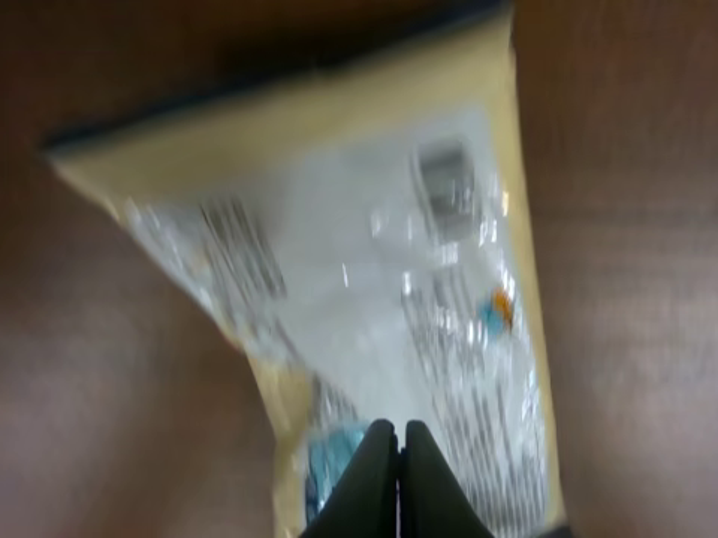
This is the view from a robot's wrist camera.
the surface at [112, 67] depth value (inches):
6.5
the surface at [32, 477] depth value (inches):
10.4
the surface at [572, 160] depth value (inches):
6.1
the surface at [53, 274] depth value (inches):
8.1
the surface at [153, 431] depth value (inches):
9.4
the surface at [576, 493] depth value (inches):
8.7
